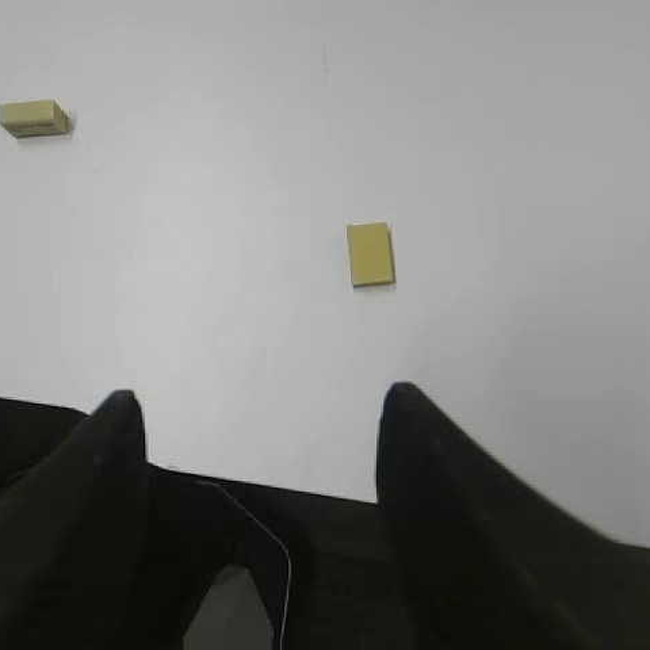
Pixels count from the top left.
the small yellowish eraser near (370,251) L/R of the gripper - right
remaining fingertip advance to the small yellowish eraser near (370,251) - 22.1 cm
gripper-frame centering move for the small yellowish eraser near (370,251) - right by 5.9 cm, then down by 4.6 cm
